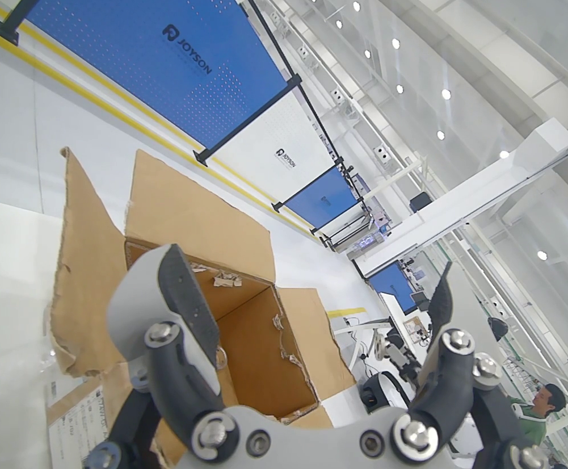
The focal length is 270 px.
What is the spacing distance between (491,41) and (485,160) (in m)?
2.358

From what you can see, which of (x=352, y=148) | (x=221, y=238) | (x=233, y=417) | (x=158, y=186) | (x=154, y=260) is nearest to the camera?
(x=233, y=417)

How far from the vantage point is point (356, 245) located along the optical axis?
6.269m

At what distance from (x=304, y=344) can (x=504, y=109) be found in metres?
7.037

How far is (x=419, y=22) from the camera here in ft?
19.573

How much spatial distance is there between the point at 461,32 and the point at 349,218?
4470 millimetres

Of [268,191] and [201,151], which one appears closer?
[201,151]

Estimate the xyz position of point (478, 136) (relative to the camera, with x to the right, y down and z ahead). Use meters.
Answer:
(4.338, -2.220, 5.663)

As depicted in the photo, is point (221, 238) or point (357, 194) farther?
point (357, 194)

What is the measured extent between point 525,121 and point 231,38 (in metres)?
5.913

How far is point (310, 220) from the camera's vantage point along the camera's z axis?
4.752 metres

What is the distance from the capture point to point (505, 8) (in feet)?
14.811

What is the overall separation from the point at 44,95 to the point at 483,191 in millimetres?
6166

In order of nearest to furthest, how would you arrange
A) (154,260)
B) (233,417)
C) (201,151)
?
(233,417) → (154,260) → (201,151)

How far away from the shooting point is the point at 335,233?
17.953 ft

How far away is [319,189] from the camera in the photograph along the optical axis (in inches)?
157.70

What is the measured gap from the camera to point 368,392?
250.7cm

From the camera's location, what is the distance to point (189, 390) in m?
0.069

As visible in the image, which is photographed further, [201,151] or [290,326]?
[201,151]

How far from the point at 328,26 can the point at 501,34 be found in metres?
4.518

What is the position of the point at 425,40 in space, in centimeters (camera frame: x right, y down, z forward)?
(325.3, -451.7, 603.6)

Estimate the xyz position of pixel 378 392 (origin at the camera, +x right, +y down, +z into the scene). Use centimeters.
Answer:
(91.8, 155.6, 245.8)

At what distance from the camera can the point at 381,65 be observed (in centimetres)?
730.7
